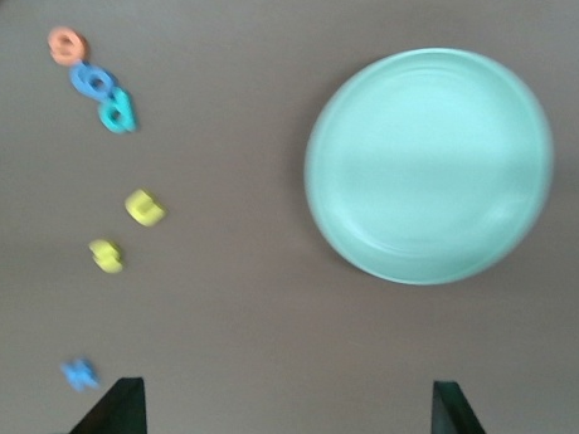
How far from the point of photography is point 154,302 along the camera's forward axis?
467 millimetres

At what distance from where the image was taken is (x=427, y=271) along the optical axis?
1.406 feet

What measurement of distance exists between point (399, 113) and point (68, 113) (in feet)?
0.903

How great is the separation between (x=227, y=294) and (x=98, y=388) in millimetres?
168

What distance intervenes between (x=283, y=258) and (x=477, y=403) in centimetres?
25.4

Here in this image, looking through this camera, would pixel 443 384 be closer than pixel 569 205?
Yes

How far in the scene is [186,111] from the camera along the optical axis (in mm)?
412

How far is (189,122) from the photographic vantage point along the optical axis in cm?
41.5

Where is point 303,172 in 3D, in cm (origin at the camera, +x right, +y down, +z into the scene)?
(1.3, -3.8, 42.3)

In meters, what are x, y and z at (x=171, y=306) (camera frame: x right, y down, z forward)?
(-0.110, 0.084, 0.468)

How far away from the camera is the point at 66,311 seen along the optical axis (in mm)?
474

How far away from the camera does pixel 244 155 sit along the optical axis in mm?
421

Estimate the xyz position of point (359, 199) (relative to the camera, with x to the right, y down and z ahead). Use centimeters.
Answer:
(6.1, -1.5, 42.0)

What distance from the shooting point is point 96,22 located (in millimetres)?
394

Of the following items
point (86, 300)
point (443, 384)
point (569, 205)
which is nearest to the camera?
point (443, 384)

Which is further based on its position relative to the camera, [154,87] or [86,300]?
[86,300]

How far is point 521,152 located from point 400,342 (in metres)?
0.211

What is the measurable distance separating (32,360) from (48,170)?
194 millimetres

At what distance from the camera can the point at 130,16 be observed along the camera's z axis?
0.392 m

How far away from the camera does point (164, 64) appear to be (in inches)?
15.83

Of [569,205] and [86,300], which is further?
[86,300]

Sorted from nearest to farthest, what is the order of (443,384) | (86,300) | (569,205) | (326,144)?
(443,384)
(326,144)
(569,205)
(86,300)

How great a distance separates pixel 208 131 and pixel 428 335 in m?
0.281
